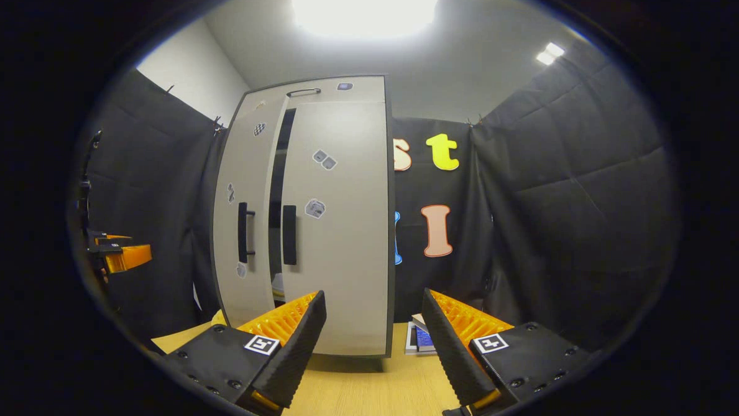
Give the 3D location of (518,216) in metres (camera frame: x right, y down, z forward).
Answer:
(0.673, 0.042, 0.713)

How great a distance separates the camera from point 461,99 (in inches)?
41.45

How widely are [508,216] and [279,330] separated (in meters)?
1.009

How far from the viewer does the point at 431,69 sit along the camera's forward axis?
3.171 feet

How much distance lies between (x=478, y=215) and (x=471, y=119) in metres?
0.750

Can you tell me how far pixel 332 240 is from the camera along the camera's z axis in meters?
0.395

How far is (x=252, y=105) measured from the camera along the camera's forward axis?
50.8cm

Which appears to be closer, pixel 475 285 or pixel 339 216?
pixel 339 216

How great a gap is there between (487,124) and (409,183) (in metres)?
0.644

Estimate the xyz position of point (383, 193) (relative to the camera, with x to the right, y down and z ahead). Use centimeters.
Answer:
(3.0, -3.5, 43.0)

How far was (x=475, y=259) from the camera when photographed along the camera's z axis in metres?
0.937

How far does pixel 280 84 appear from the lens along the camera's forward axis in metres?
0.524

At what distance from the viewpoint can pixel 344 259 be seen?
1.300ft

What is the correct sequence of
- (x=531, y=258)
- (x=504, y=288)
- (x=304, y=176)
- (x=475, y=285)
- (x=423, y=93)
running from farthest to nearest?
1. (x=423, y=93)
2. (x=475, y=285)
3. (x=504, y=288)
4. (x=531, y=258)
5. (x=304, y=176)

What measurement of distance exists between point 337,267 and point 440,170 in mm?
874

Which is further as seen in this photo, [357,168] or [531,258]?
[531,258]

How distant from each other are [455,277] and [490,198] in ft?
1.720

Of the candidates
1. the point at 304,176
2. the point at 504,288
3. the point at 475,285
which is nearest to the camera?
the point at 304,176

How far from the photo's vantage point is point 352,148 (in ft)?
1.400

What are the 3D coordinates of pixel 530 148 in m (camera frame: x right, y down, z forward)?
(0.695, -0.298, 0.612)

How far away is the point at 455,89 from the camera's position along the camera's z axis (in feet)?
3.387

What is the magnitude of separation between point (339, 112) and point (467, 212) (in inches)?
35.17

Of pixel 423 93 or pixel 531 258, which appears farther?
pixel 423 93
